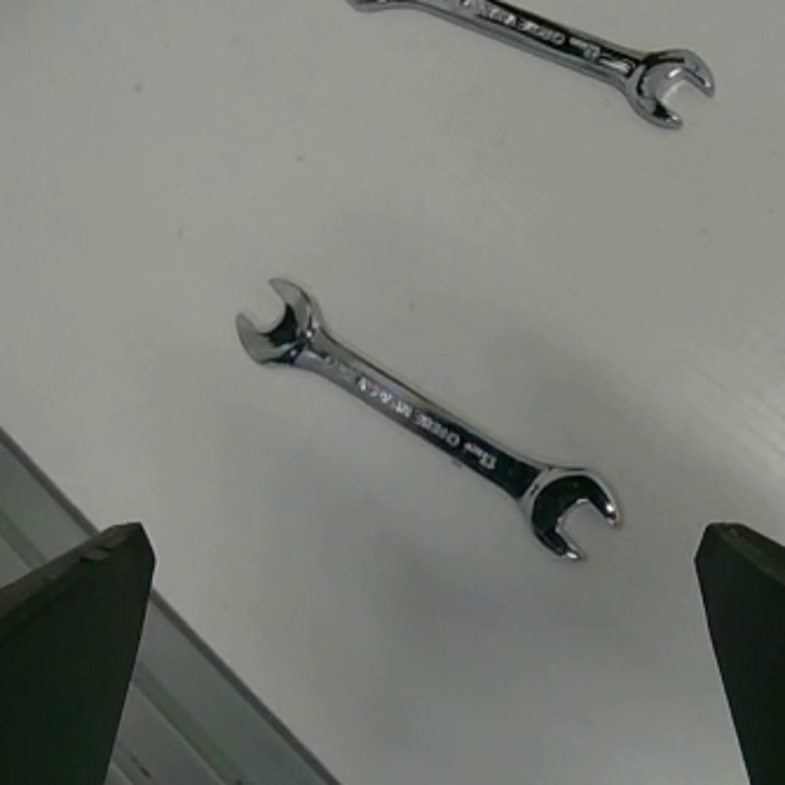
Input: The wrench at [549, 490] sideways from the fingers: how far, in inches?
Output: About 1.6 inches to the right.
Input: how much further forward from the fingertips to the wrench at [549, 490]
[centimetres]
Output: 9.5 centimetres ahead.
